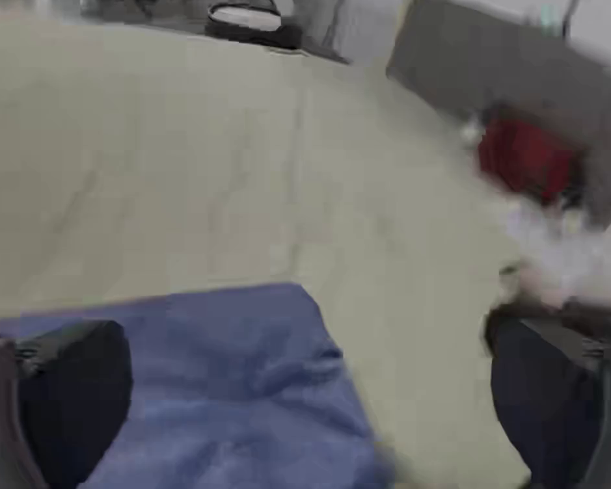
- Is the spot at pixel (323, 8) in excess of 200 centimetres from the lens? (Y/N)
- Y
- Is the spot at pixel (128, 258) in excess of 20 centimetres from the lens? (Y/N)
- Y
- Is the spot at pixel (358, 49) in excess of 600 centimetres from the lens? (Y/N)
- N
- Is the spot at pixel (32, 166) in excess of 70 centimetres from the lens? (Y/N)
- N
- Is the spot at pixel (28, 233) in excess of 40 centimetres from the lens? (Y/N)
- N
